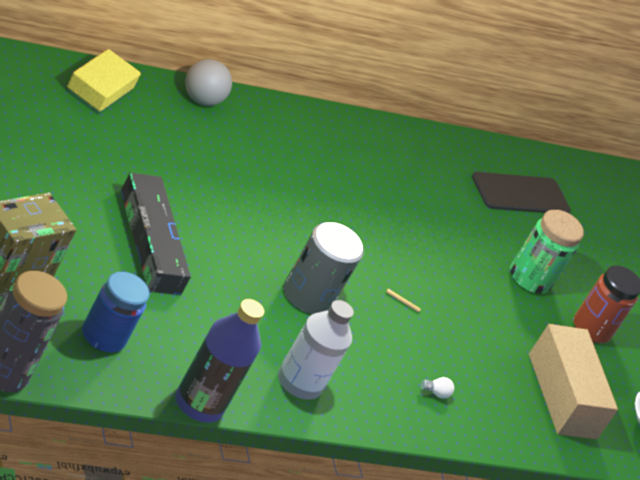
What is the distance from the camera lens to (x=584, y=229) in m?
4.151

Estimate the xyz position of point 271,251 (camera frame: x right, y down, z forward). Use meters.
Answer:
(-0.067, 0.016, 3.812)

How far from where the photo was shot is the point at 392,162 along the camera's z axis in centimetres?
407.5

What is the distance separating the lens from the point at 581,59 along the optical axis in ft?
13.704

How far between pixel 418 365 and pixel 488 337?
15.1 cm

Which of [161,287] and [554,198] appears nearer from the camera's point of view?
[161,287]

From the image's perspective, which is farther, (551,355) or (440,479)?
(440,479)

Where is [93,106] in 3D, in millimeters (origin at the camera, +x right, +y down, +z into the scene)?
(-316, -186, 3870)

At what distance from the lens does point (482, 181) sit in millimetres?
4119

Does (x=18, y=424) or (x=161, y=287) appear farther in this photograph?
(x=18, y=424)

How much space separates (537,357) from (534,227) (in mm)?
205

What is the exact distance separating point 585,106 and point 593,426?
0.654 metres

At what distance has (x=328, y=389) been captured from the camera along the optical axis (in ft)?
11.989

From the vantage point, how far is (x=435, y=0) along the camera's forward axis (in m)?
4.034

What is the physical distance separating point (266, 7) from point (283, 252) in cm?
38.5

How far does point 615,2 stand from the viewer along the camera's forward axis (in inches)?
161.71

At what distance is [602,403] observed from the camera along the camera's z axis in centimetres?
376.4
